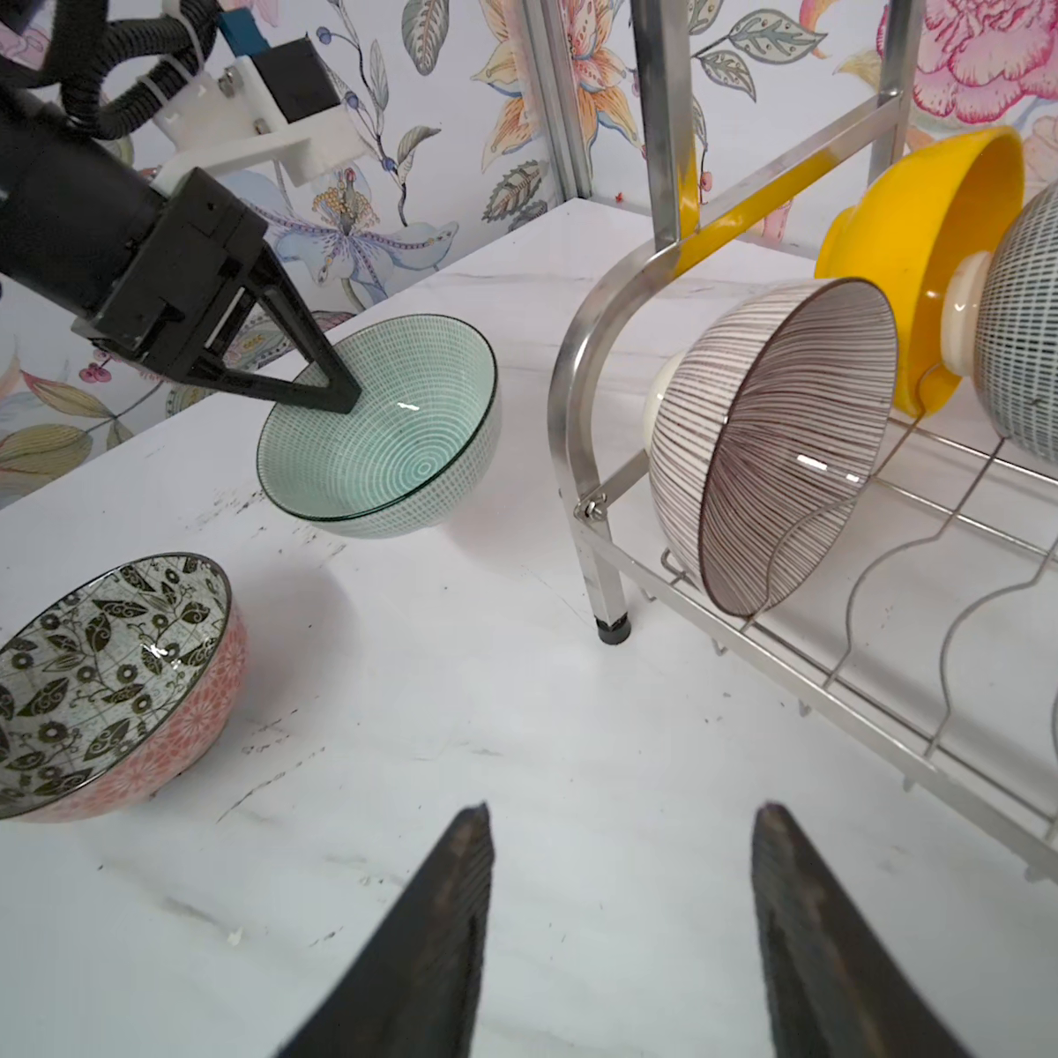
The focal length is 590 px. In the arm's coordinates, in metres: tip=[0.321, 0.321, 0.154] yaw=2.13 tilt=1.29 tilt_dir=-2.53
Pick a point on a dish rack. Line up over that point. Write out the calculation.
Dish rack: pixel (665, 112)
Going straight down, the gripper lands at: (681, 1006)
Offset right in the picture ≈ 0.028 m (measured parallel to the ground, though from here the point appears left of the landing spot)
Offset up in the picture ≈ 0.176 m
Picture right, in the arm's axes = (cos(yaw), sin(yaw)) = (cos(2.13), sin(2.13)) = (-0.531, 0.848)
Picture up, in the arm's axes = (-sin(yaw), cos(yaw)) = (-0.848, -0.531)
Move = offset right × picture right + offset up × picture up = 0.028 × (-0.531, 0.848) + 0.176 × (-0.848, -0.531) = (-0.164, -0.070) m
New position = tip + move = (0.321, 0.321) + (-0.164, -0.070) = (0.157, 0.251) m
Length of the move = √((-0.164)² + (-0.070)²) = 0.178 m
Lined up to begin with (within 0.02 m)? 0.178 ≥ 0.02, so no
